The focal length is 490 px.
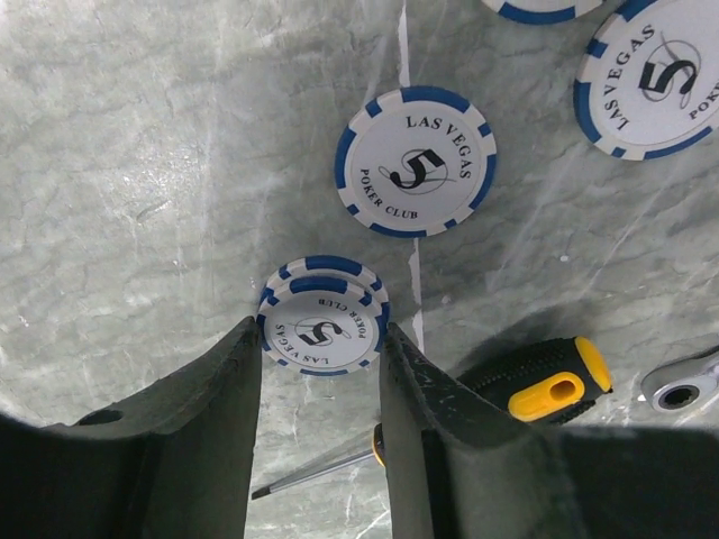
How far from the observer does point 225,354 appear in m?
0.109

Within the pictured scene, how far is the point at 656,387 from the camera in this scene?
6.80 inches

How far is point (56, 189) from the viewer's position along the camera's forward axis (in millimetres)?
123

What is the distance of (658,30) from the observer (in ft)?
0.346

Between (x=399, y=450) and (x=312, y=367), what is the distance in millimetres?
67

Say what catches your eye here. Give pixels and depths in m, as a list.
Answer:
- table (72, 168): 0.120 m
- yellow-handled screwdriver (545, 382): 0.145 m

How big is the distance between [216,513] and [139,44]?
9.7cm

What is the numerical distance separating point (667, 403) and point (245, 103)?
0.175 meters

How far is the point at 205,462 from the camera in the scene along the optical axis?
0.255 ft

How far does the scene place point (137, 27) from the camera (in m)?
0.101

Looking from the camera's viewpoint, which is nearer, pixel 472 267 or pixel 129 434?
pixel 129 434

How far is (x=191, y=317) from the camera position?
0.497 ft

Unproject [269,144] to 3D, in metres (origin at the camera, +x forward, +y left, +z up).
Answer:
(0.118, 0.022, 0.031)

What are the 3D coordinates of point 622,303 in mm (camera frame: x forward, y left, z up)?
(155, -83, -11)

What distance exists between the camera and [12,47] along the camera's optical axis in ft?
0.335

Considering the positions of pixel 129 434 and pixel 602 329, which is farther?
pixel 602 329

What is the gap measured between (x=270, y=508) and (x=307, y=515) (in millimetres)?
19
